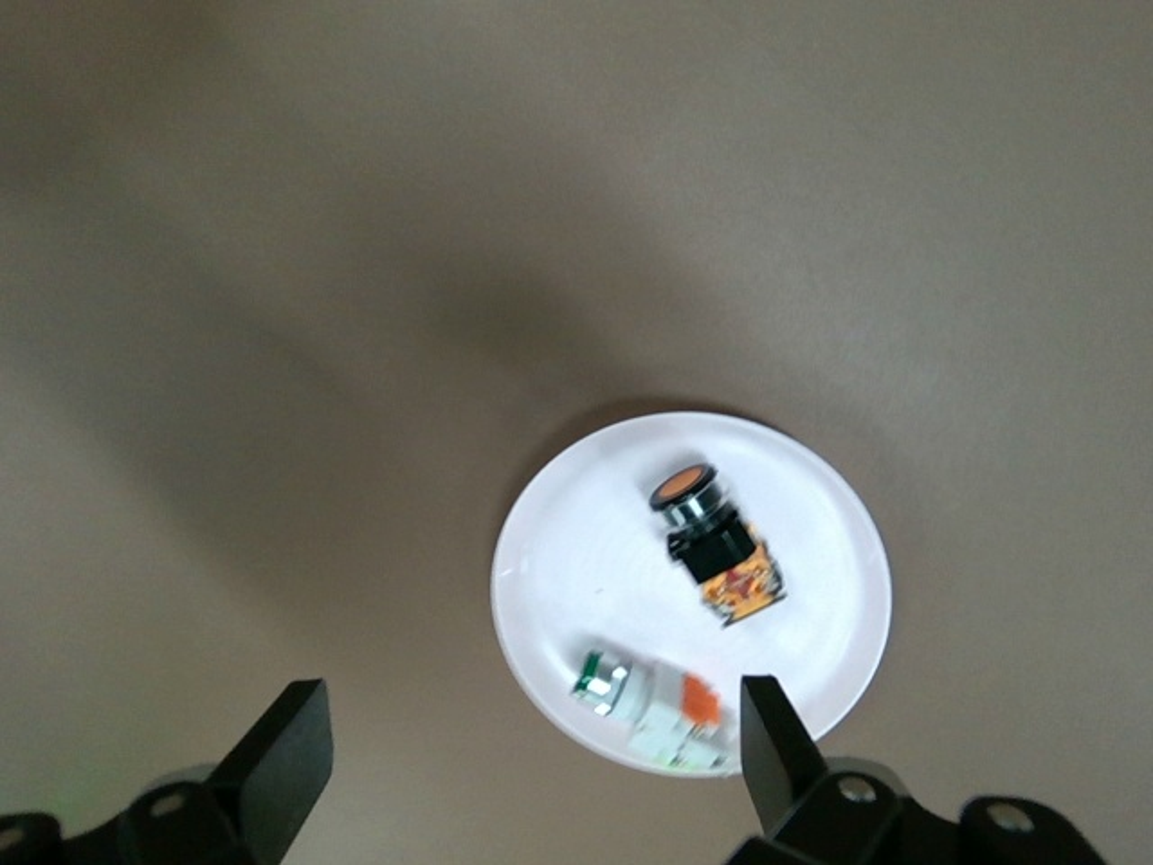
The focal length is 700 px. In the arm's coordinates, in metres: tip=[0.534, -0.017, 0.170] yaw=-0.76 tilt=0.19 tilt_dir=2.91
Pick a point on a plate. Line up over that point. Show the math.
Plate: pixel (586, 577)
Spot straight below the gripper: (610, 496)
Error right in the picture ≈ -0.012 m
Error up in the picture ≈ -0.040 m
Picture right, in the arm's axes = (cos(yaw), sin(yaw)) = (cos(-0.76), sin(-0.76)) = (0.725, -0.689)
Picture up, in the arm's axes = (-sin(yaw), cos(yaw)) = (0.689, 0.725)
Move = error right × picture right + error up × picture up = -0.012 × (0.725, -0.689) + (-0.040) × (0.689, 0.725) = (-0.036, -0.021) m
New position = tip + move = (0.534, -0.017) + (-0.036, -0.021) = (0.498, -0.038) m
Distance to move = √((-0.036)² + (-0.021)²) = 0.042 m
Lined up already (within 0.02 m)? 0.042 ≥ 0.02, so no
